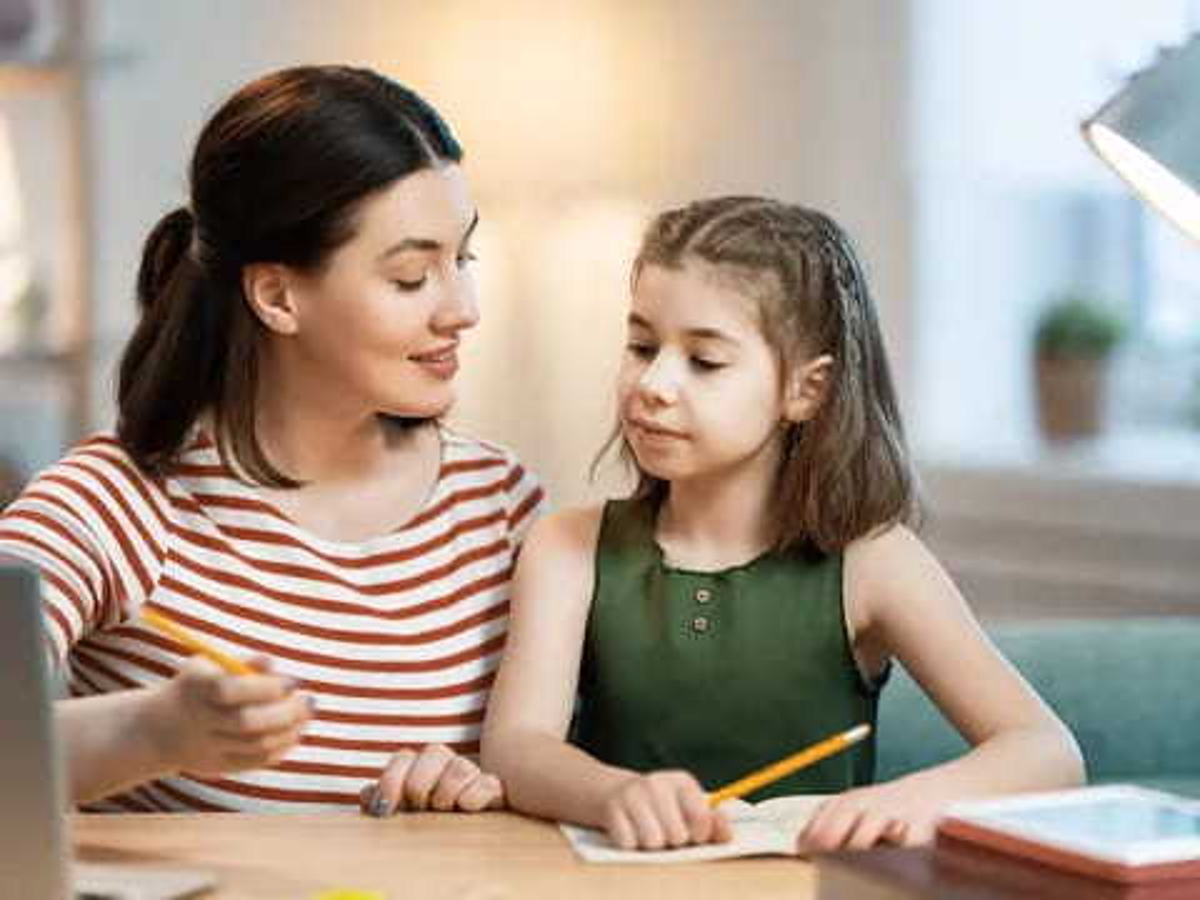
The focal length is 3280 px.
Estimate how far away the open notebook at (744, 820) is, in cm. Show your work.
Opposite edges: (561, 834), (812, 817)
Physical size ≈ 14.2 cm
Size in pixels = sqrt((812 - 561)^2 + (834 - 817)^2) = 252 px
Distance = focal length * physical size / size in pixels = 3280 * 14.2 / 252 = 184.8 cm
